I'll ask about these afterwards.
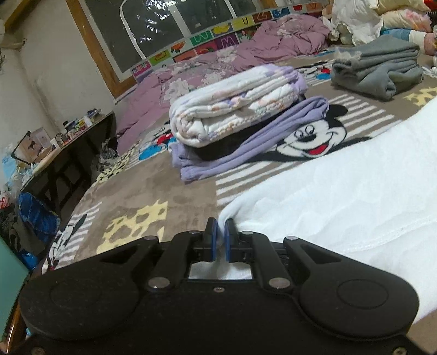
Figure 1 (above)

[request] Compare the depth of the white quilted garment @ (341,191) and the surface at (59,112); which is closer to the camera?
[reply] the white quilted garment @ (341,191)
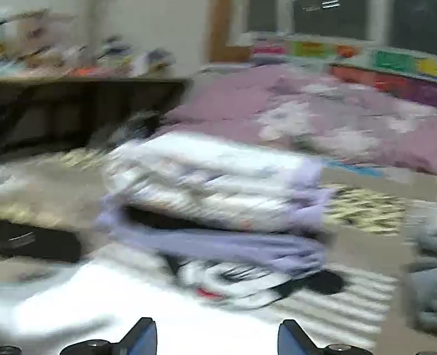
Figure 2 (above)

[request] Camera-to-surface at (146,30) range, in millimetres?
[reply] 1988 millimetres
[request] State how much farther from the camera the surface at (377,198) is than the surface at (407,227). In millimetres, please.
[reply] 165 millimetres
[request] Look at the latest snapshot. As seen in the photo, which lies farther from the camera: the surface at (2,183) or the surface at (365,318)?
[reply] the surface at (2,183)
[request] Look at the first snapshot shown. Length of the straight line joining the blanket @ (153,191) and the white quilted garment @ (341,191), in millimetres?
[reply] 295 millimetres
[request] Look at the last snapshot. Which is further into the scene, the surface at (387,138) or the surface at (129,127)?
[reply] the surface at (129,127)
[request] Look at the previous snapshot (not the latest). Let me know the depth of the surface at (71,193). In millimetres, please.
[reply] 1395 millimetres
